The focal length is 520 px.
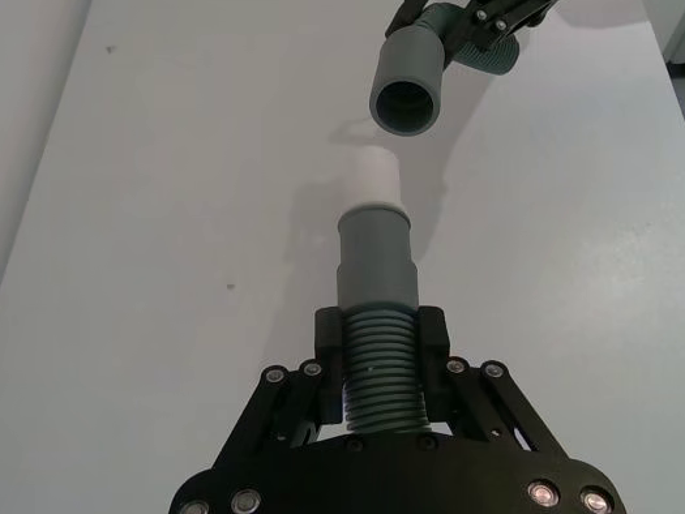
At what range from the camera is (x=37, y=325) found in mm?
316

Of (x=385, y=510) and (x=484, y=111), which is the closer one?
(x=385, y=510)

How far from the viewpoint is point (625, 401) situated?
28.6 centimetres

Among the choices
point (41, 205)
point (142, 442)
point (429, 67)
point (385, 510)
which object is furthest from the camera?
point (41, 205)

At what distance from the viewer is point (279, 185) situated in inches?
14.72

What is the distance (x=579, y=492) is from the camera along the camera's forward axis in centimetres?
9.9

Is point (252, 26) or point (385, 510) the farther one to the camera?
point (252, 26)

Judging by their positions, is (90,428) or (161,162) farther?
(161,162)

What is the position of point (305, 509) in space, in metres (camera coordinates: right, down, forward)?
(-0.007, 0.048, 0.096)

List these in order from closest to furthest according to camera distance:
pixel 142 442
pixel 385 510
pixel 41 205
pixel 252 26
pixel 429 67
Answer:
pixel 385 510 → pixel 429 67 → pixel 142 442 → pixel 41 205 → pixel 252 26

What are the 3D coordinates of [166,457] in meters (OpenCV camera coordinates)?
(-0.093, 0.106, 0.273)

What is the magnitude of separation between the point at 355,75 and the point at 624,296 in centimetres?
27.4

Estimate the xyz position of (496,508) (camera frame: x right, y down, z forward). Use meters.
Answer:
(0.029, 0.048, 0.095)

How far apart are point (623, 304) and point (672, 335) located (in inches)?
1.32

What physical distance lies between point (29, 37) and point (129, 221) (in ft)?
0.653

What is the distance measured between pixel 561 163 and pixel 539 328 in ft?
0.468

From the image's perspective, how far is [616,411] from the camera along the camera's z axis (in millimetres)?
283

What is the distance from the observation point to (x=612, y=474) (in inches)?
10.41

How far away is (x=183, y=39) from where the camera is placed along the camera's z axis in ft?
1.526

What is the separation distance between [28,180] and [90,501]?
241 mm

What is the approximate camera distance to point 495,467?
0.106 meters

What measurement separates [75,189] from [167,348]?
0.491 ft

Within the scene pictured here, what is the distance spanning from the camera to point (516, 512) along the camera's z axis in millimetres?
94
